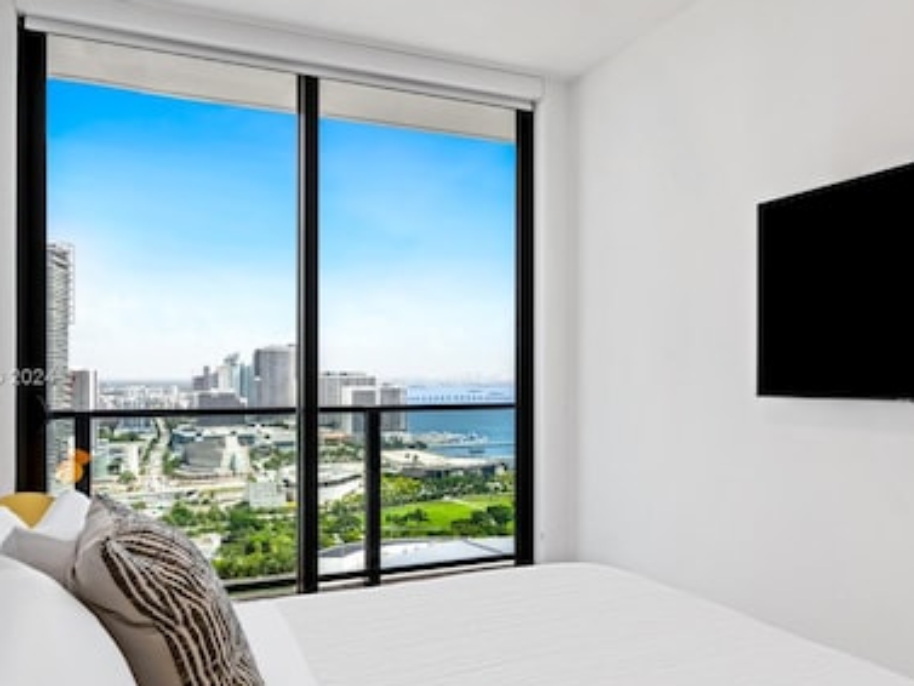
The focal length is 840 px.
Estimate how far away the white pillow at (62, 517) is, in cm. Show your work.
Edge pixels: (81, 492), (51, 536)
True size ≈ 11.8 cm
Size in pixels = √((81 − 51)² + (536 − 492)²) = 53 px
Depth = focal length × true size / size in pixels = 840 × 11.8 / 53 = 187.0 cm
